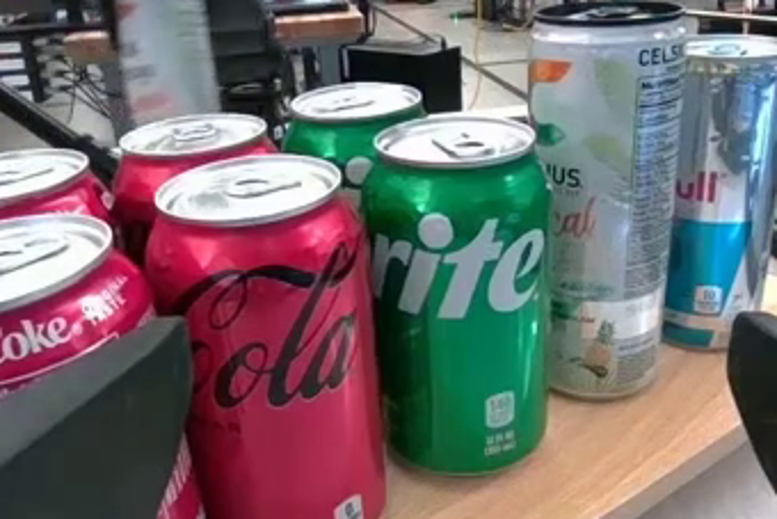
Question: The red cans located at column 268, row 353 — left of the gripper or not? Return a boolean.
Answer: True

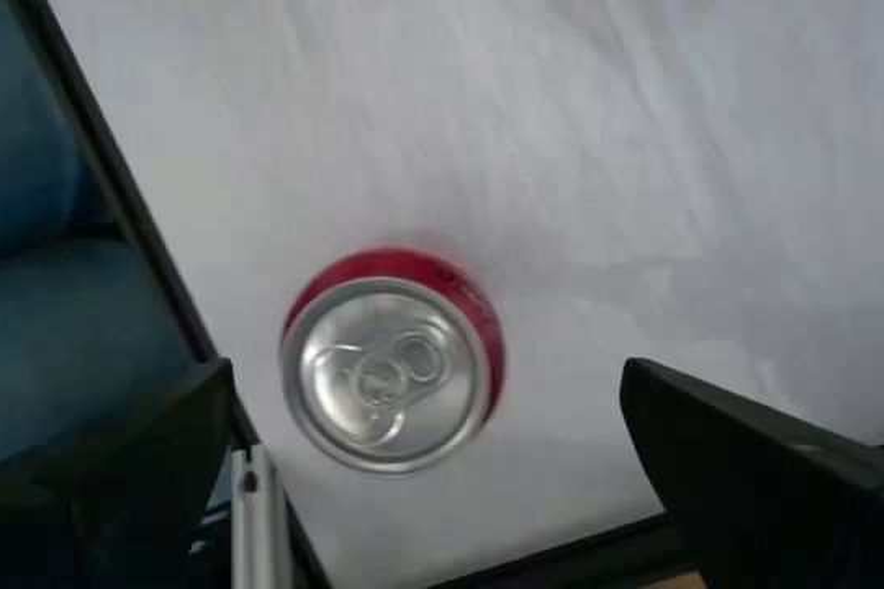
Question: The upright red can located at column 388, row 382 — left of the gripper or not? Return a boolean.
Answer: True

